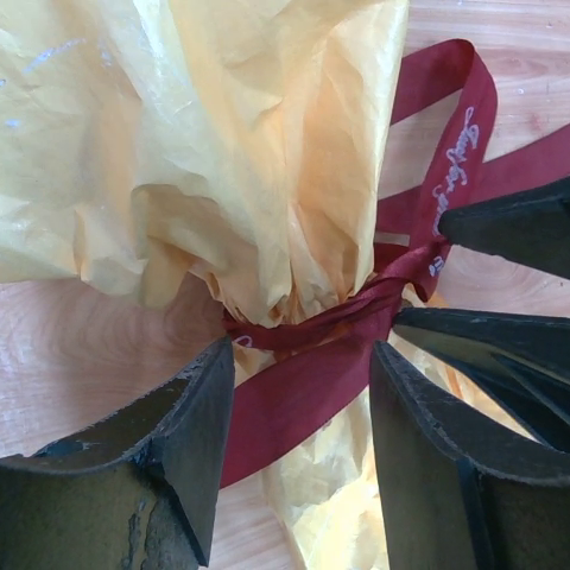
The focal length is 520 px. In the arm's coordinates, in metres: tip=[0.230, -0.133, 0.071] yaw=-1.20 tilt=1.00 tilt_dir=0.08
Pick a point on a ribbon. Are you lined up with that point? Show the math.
Ribbon: pixel (287, 400)
Where the gripper would land if lowered vertically: (292, 348)
Gap right in the picture ≈ -0.001 m
Gap up in the picture ≈ -0.016 m
Picture right, in the arm's axes = (cos(yaw), sin(yaw)) = (cos(-1.20), sin(-1.20)) = (0.362, -0.932)
Picture up, in the arm's axes = (-sin(yaw), cos(yaw)) = (0.932, 0.362)
Move = gap right × picture right + gap up × picture up = -0.001 × (0.362, -0.932) + (-0.016) × (0.932, 0.362) = (-0.015, -0.005) m
Goal = tip + move = (0.230, -0.133) + (-0.015, -0.005) = (0.215, -0.138) m
Length of the move = √((-0.015)² + (-0.005)²) = 0.016 m
Lined up (within 0.02 m)? 0.016 < 0.02, so yes
